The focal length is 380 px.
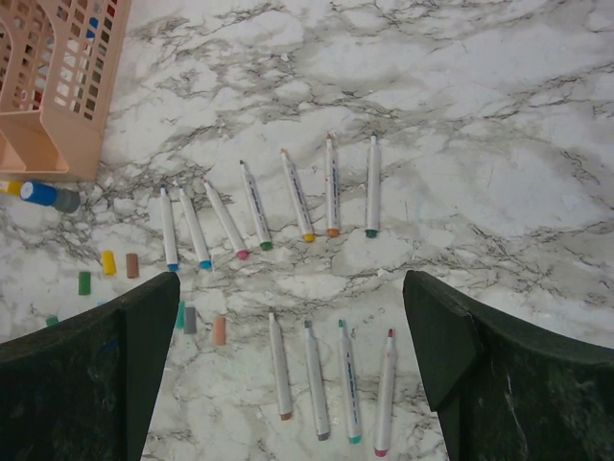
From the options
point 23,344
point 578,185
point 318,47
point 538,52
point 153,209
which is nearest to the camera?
point 23,344

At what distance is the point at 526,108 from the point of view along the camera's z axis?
0.355 m

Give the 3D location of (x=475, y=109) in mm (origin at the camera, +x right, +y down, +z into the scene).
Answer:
(164, -121, 370)

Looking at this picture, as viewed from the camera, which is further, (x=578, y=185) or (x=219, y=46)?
(x=219, y=46)

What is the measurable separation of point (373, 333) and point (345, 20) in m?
0.351

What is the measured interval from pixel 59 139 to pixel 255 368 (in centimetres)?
37.3

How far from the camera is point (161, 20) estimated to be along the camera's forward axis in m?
0.536

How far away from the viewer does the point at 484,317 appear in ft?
0.310

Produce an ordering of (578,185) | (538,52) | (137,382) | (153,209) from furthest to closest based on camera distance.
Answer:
1. (153,209)
2. (538,52)
3. (578,185)
4. (137,382)

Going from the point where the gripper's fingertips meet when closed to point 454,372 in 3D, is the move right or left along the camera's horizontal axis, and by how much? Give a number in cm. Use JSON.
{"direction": "right", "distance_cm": 4.6}

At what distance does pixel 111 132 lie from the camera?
52.9cm

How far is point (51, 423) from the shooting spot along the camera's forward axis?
0.240 ft

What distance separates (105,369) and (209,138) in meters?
0.413

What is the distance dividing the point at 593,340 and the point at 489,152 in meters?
0.184

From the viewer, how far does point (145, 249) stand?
474mm

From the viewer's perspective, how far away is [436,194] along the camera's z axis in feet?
1.209

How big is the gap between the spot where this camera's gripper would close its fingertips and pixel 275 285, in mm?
263

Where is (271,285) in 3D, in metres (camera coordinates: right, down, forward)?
(-0.040, 0.058, 0.409)

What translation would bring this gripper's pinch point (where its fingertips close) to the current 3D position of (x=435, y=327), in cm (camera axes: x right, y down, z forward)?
(4.5, 1.1, -3.4)

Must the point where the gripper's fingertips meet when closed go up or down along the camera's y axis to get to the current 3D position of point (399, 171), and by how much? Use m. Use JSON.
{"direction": "up", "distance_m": 0.080}

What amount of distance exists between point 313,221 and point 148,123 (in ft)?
0.918

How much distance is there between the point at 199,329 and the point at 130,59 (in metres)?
0.402

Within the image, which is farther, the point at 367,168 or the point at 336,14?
the point at 336,14

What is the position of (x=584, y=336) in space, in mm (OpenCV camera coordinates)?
(229, 86, 310)

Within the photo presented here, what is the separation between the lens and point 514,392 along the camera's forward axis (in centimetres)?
7.2

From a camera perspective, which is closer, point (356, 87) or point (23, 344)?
point (23, 344)

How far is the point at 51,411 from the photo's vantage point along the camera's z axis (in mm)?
73
